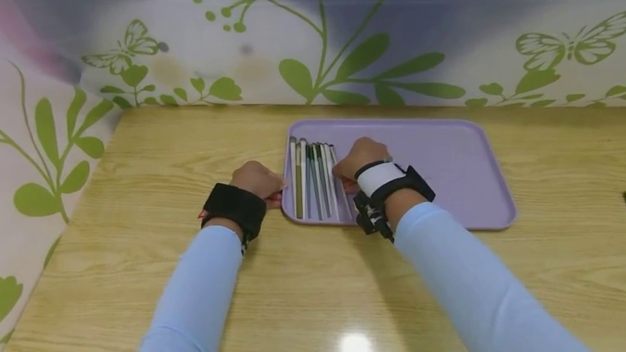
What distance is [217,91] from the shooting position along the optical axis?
619 mm

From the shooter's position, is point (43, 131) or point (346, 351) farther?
point (43, 131)

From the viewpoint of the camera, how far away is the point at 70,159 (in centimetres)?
50.4

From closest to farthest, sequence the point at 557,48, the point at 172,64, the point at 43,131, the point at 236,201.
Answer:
the point at 236,201 < the point at 43,131 < the point at 557,48 < the point at 172,64

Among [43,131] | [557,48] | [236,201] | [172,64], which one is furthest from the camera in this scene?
[172,64]

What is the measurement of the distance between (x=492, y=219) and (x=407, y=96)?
0.235 meters

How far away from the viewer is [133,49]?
552 millimetres

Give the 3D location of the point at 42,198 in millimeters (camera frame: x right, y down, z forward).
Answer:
(-343, 32, 446)

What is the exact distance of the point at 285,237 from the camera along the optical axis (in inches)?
19.69

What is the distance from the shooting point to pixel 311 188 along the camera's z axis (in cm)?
55.2

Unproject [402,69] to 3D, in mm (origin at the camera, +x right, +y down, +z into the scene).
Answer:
(125, -170, 552)

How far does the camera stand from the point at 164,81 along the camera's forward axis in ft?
2.023

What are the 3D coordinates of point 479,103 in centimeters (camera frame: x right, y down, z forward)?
(26.3, -13.0, 63.7)

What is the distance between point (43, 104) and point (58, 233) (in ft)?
0.641

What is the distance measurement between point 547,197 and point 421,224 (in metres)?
0.283

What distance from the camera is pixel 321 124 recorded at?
0.634 m

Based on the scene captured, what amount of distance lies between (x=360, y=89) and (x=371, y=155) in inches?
6.68

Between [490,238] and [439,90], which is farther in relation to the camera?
[439,90]

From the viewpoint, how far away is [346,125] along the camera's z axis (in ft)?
2.086

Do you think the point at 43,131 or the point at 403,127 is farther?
the point at 403,127

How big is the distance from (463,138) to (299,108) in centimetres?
26.9

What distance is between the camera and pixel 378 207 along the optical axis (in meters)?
0.421

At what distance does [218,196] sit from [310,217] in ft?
0.518
